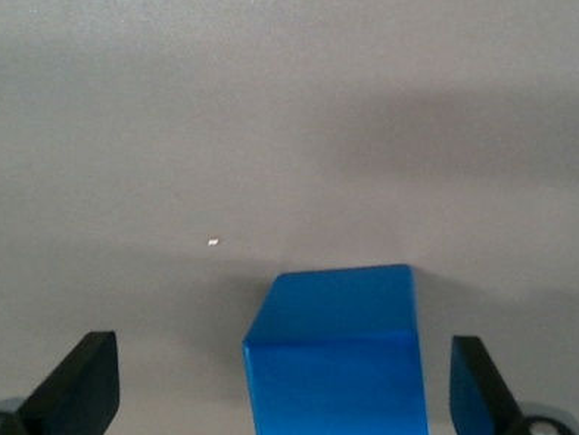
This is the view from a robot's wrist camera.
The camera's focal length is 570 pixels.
tool-frame up/down offset to the blue block (centimeters; use signs: + is down)	+0.7
